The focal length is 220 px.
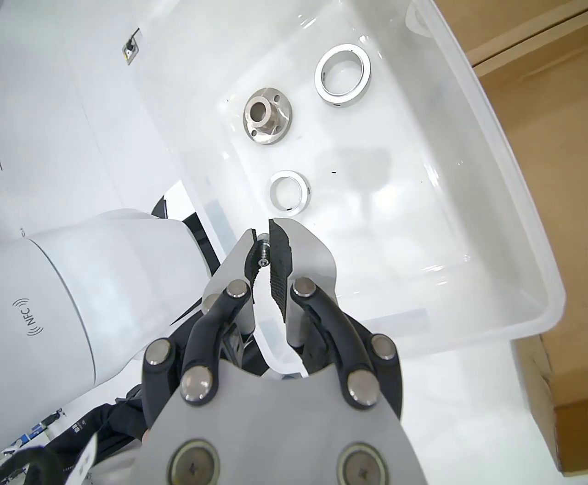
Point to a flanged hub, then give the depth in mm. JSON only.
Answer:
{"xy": [267, 114], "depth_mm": 216}

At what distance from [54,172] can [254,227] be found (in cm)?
244.4

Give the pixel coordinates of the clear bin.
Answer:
(395, 221)

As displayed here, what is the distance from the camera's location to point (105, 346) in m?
0.250

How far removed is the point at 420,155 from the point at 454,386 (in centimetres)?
24.3

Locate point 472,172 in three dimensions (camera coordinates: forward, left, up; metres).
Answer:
(0.172, -0.159, 0.053)

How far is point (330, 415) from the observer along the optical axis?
0.052 metres

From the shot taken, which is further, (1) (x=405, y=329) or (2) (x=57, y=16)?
(2) (x=57, y=16)

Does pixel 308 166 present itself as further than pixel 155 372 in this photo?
Yes

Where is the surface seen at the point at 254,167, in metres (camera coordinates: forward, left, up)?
(0.263, 0.034, 0.081)

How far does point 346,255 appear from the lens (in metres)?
0.239

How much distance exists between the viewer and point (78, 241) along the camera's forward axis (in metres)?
0.265

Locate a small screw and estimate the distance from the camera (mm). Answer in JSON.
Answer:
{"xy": [262, 252], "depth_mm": 124}

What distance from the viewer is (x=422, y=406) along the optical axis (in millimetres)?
239

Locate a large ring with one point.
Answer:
[342,76]

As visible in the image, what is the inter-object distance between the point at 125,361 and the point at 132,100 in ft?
4.823

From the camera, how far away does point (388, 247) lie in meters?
0.219

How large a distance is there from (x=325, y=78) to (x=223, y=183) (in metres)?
0.166

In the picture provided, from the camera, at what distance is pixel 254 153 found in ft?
0.849

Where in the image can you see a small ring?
[291,192]

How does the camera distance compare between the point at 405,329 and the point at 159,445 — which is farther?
the point at 405,329

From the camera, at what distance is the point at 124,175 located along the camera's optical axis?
136.9 cm
